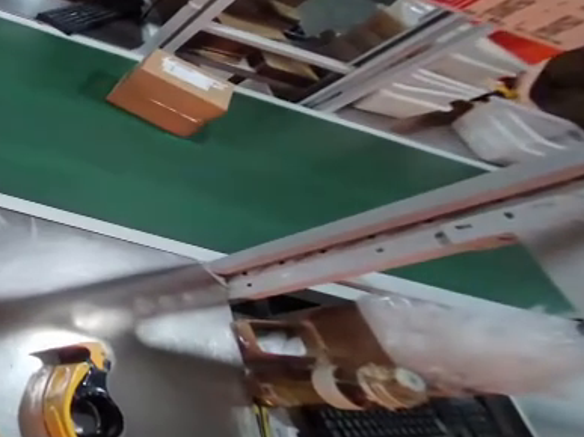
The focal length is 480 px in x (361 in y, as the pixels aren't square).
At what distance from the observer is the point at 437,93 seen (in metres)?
2.505

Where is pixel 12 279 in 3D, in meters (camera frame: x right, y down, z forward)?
(-0.370, 0.153, 0.777)

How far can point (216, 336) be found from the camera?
106.9 centimetres

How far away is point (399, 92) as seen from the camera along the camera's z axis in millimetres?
2362

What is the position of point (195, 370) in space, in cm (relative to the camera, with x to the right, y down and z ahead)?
(-12.5, 35.9, 99.7)

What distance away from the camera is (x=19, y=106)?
1.062m

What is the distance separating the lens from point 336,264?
109.5 cm

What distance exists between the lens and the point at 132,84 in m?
1.282

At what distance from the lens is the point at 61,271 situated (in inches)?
34.29

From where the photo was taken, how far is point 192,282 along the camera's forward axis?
43.90 inches

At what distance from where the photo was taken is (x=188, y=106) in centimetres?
134.3

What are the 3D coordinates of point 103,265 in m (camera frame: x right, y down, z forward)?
(-0.267, 0.128, 0.954)
